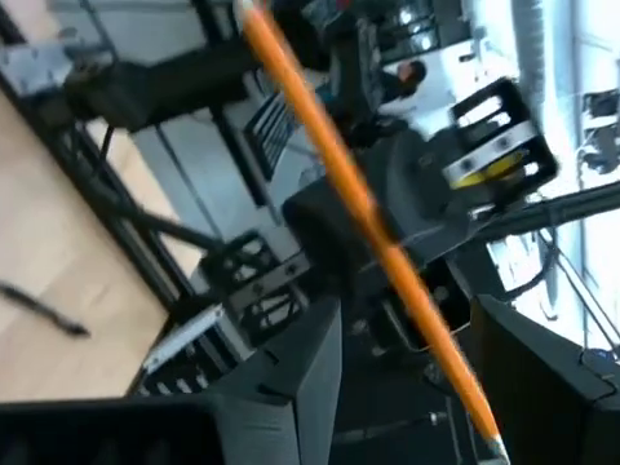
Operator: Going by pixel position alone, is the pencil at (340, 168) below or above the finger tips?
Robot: above
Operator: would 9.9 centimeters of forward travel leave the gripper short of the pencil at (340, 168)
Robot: nope
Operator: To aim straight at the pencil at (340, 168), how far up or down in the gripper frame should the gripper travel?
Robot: 2.7 centimeters up
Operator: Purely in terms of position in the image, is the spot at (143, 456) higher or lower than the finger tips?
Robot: lower
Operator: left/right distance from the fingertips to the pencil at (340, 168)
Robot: 2.1 centimeters to the left
